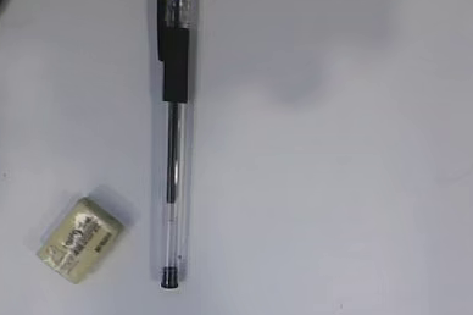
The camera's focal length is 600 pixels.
The small eraser at (87, 235) width?
about 0.9 inches
How much length does the small eraser at (87, 235) have?
about 1.3 inches
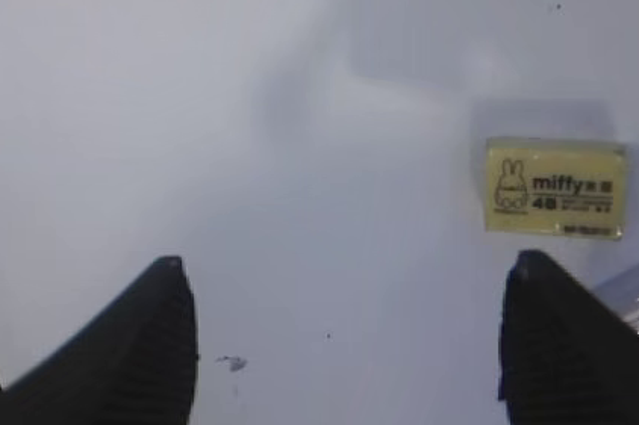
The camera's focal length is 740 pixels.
The yellow eraser at (547, 186) width?
about 0.9 inches
How much length does the yellow eraser at (547, 186) have?
about 1.2 inches
